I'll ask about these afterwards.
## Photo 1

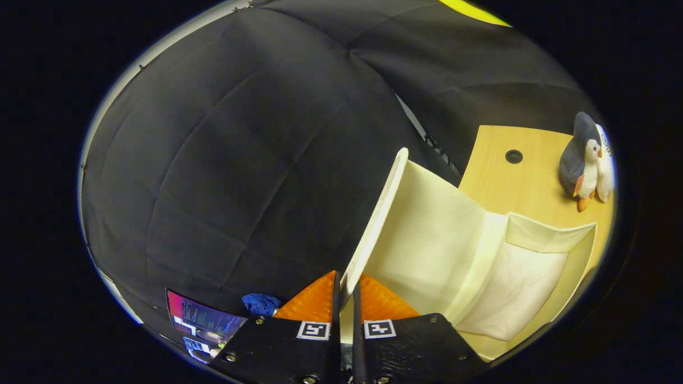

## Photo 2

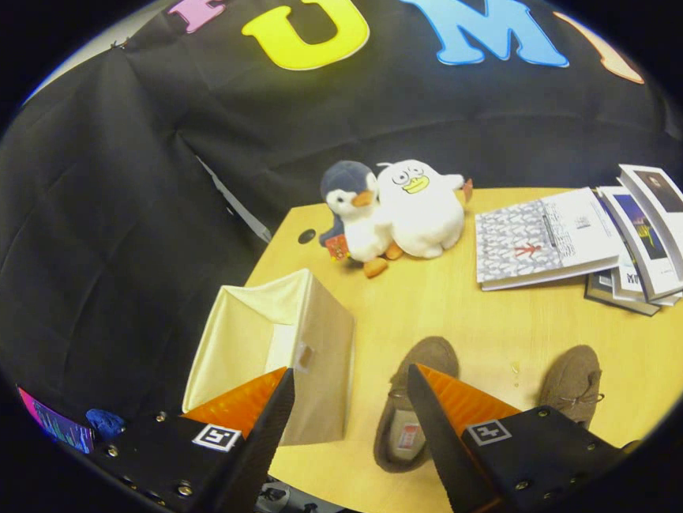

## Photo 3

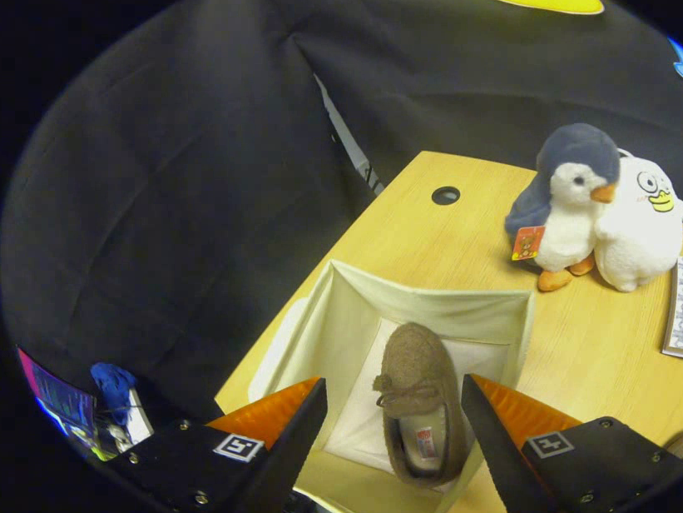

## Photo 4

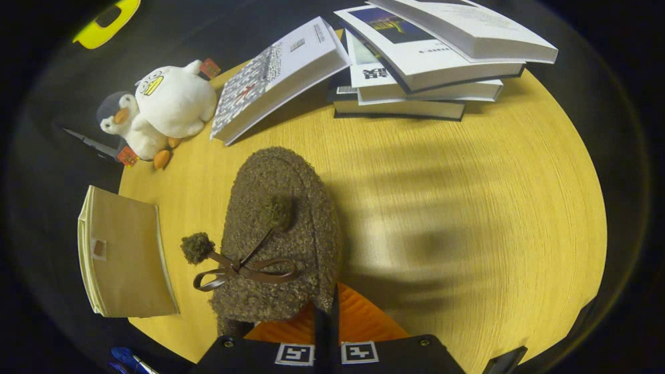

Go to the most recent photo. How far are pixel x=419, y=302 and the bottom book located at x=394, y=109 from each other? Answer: 25.5 cm
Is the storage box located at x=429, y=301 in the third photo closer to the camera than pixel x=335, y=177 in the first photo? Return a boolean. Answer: true
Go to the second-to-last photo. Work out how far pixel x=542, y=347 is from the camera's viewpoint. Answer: 26.0 cm
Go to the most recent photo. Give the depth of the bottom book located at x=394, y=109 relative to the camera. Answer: 24.9 cm
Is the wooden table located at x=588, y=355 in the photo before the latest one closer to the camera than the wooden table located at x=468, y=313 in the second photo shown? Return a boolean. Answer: true
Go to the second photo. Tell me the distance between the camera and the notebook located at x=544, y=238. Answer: 32.9 cm
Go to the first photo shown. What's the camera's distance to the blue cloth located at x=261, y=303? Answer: 65.4 cm
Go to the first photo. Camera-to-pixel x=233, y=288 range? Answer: 60.4 cm
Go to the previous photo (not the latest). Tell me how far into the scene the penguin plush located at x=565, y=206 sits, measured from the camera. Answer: 21.8 cm
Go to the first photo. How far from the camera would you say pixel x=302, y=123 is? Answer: 61.1 cm
